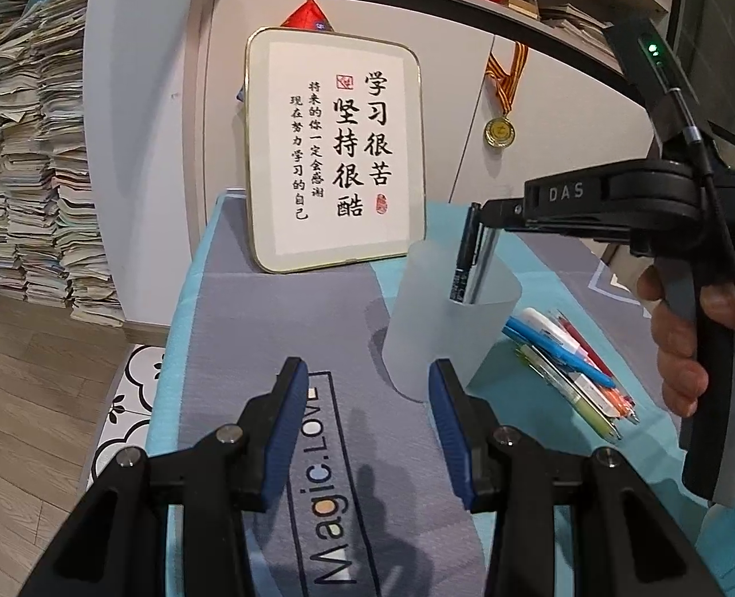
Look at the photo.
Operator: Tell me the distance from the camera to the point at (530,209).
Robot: The distance between the lens and the point at (530,209) is 13.9 cm.
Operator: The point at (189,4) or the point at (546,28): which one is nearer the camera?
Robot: Of the point at (189,4) and the point at (546,28), the one in front from the camera's view is the point at (189,4).
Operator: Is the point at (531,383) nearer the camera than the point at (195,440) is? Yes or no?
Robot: no
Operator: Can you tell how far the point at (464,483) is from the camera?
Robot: From the look of it, the point at (464,483) is 6.7 cm from the camera.
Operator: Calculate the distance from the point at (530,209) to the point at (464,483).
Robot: A string stretched from the point at (530,209) to the point at (464,483) would measure 11.8 cm.
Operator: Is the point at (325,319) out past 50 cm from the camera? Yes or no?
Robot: no
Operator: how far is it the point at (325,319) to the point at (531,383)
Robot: The straight-line distance between the point at (325,319) and the point at (531,383) is 18.4 cm.
